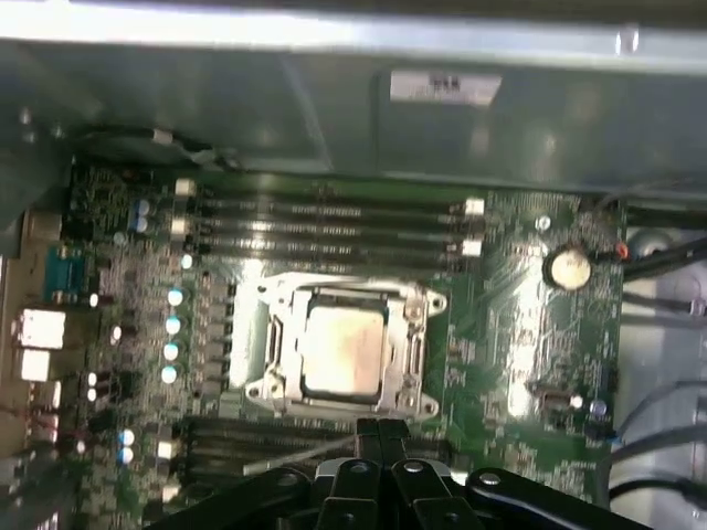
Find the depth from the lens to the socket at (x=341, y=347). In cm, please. 22.9 cm.
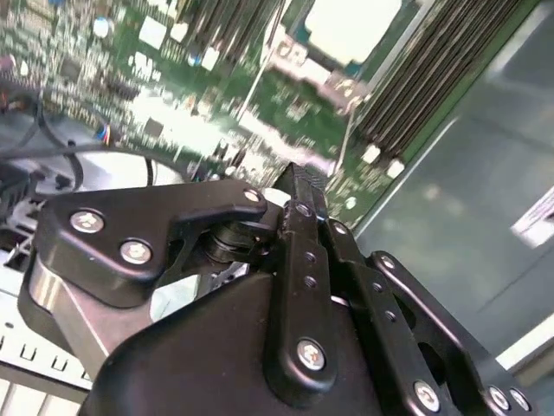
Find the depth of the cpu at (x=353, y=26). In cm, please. 19.7 cm.
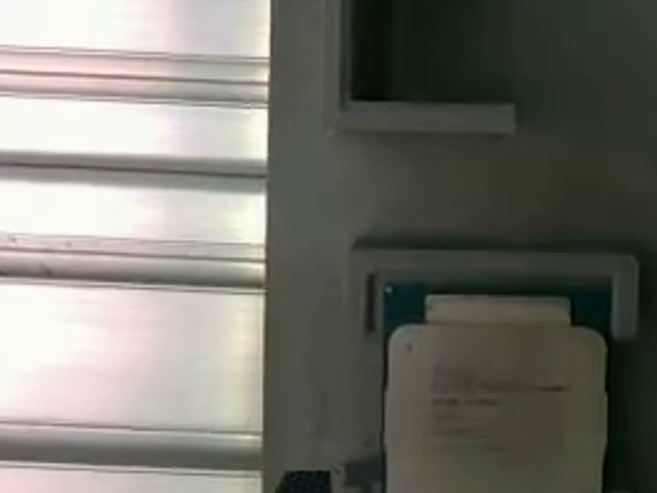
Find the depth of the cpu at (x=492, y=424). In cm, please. 19.4 cm.
